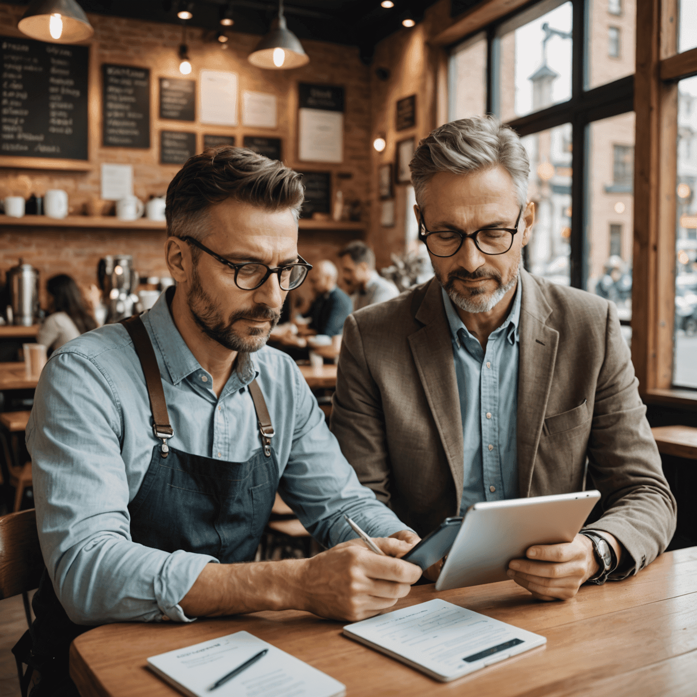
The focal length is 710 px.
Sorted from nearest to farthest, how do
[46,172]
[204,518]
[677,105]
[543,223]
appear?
[204,518]
[677,105]
[543,223]
[46,172]

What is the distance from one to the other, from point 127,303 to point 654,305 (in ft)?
13.2

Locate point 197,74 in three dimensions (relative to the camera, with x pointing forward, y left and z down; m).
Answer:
(6.83, 1.46, -2.64)

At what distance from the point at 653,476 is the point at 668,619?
0.55 meters

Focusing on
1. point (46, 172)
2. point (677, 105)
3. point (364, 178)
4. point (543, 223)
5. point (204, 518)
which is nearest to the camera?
point (204, 518)

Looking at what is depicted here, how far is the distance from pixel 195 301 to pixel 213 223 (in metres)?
0.16

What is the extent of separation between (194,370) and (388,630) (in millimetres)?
632

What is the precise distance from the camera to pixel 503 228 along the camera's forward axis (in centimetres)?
161

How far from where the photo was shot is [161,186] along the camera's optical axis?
6809 mm

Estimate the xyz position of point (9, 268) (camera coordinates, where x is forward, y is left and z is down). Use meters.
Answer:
(6.24, 2.99, -0.70)

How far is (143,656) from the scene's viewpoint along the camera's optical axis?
99 centimetres

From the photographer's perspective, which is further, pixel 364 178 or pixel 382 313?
pixel 364 178

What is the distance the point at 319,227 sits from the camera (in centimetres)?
720

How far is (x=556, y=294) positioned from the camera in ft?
6.06

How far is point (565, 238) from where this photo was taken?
498cm

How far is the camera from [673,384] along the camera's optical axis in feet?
13.1

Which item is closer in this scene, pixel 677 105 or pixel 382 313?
pixel 382 313

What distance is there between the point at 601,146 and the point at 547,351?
11.0 feet

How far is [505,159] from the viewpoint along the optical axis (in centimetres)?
166

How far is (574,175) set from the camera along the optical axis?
4820 mm

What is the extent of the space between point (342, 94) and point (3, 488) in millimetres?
5135

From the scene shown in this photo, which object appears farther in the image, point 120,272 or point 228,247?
point 120,272

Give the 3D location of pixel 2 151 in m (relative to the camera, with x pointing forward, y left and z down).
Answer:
(6.13, 2.99, -1.70)
